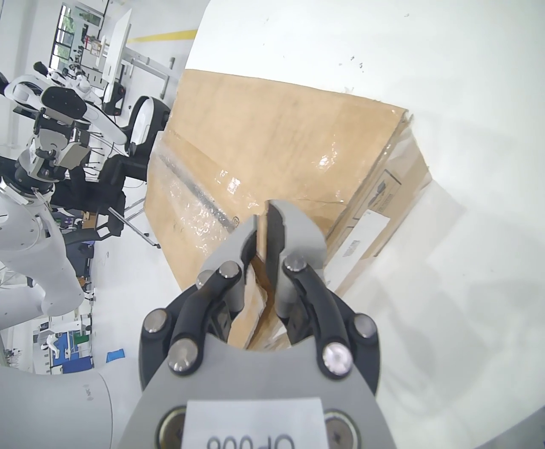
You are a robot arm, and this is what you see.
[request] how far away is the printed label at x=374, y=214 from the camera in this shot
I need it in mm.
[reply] 142 millimeters
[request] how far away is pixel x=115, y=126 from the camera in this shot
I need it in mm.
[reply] 1914 millimeters
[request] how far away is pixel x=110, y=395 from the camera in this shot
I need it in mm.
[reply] 406 millimeters
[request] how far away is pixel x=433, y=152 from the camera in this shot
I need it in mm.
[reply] 206 millimeters
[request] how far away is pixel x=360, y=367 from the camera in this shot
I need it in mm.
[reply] 59 millimeters
